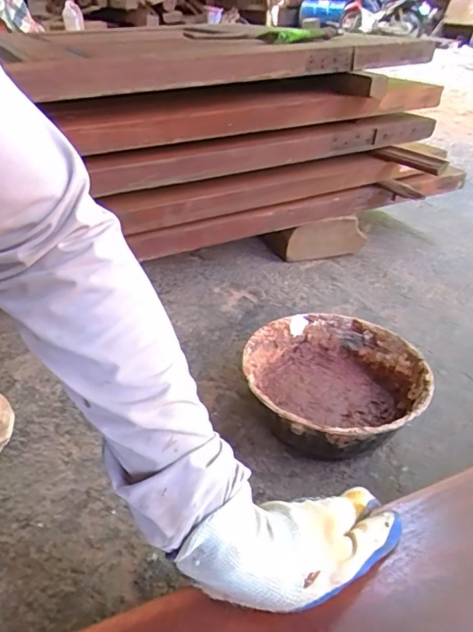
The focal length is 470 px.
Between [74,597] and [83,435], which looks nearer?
[74,597]

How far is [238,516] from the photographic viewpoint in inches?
10.65

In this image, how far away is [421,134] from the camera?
0.97 m

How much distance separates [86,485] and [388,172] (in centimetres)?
77.7

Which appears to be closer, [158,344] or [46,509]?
[158,344]

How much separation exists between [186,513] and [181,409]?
0.06 m

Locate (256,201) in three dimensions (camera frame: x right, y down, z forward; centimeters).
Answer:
(3.5, -19.7, 81.7)

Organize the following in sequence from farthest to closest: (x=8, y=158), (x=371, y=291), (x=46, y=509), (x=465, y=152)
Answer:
(x=465, y=152), (x=371, y=291), (x=46, y=509), (x=8, y=158)

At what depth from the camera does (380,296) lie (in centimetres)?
83.8

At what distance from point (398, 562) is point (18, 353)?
554mm

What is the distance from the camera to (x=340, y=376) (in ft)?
2.00

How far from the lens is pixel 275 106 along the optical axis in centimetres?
77.3

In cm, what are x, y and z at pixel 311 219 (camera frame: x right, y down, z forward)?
(13.6, -17.6, 86.1)

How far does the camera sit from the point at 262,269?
2.919 ft

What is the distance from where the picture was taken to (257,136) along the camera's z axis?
2.555ft

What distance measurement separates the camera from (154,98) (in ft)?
2.35

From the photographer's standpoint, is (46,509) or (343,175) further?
(343,175)

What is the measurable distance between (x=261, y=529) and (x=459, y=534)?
0.15 m

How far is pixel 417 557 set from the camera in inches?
12.35

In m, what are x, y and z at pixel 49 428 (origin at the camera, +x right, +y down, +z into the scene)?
(-0.216, 0.129, 0.546)

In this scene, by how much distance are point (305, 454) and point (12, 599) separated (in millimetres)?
302

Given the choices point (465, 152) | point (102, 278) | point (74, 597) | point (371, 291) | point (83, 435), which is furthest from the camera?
point (465, 152)

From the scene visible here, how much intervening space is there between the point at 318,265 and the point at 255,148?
26.4cm
